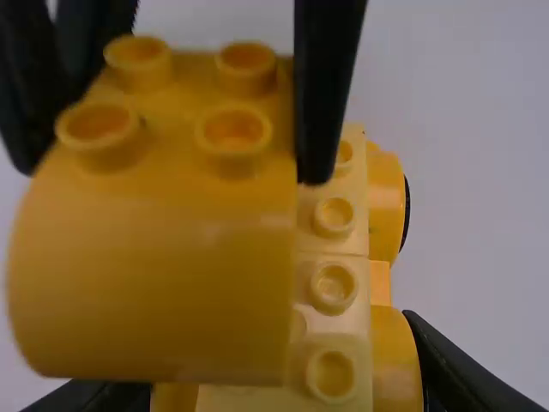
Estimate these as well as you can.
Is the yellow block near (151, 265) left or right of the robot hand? left
